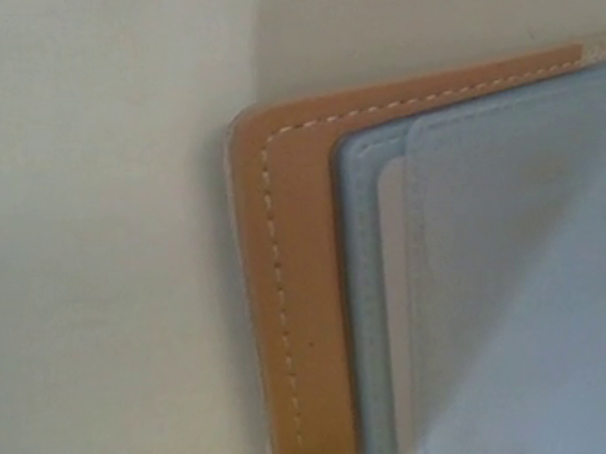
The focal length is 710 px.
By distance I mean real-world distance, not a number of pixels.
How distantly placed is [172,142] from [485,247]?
0.043m

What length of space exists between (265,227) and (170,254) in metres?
0.011

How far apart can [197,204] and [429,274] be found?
30 mm

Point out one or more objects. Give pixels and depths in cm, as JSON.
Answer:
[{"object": "open card holder", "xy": [547, 279], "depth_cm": 10.1}, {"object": "table", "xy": [29, 172], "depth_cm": 7.0}]

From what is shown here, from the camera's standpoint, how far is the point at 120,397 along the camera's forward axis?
0.082 metres

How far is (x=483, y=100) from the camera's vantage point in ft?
0.292

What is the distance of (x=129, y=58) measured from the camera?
0.072m

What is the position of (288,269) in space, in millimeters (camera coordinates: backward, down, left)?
(-82, 5, 1)

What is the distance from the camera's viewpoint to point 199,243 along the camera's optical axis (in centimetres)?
8.1

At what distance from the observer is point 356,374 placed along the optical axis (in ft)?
0.288

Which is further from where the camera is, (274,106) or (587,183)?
(587,183)

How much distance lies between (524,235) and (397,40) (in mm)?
32

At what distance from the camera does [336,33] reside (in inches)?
3.29

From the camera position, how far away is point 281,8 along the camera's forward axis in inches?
3.12

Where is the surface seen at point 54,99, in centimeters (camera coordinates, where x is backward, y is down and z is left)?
(-7.0, -1.2, 2.4)

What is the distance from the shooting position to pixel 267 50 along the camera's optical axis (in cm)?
8.0
